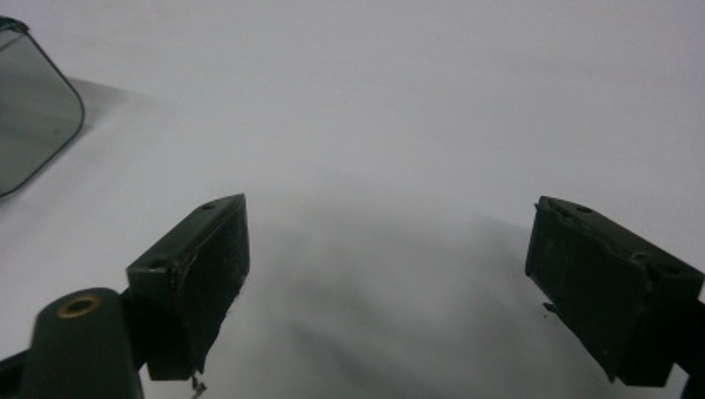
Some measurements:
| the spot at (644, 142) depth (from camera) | 14.9 centimetres. |
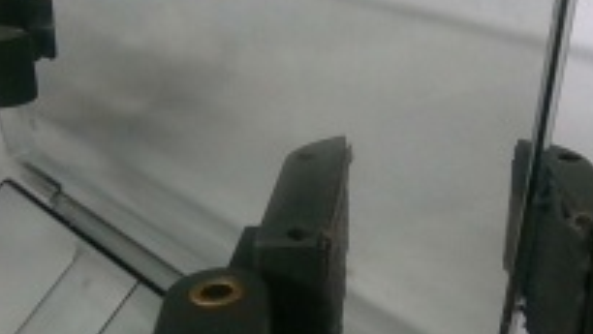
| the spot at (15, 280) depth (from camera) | 26.5 centimetres. |
